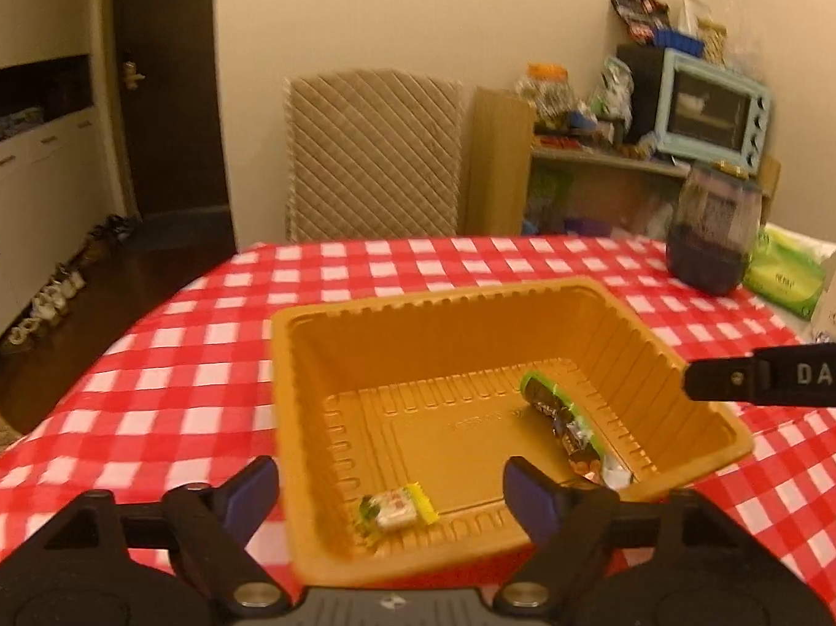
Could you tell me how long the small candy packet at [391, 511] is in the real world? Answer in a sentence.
The estimate for the length of the small candy packet at [391, 511] is 44 mm.
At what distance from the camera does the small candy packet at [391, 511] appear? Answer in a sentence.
Relative to the camera, the small candy packet at [391, 511] sits at a depth of 249 mm.
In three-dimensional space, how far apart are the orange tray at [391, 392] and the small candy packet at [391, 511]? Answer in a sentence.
In the real scene, the orange tray at [391, 392] and the small candy packet at [391, 511] are separated by 119 mm, point to point.
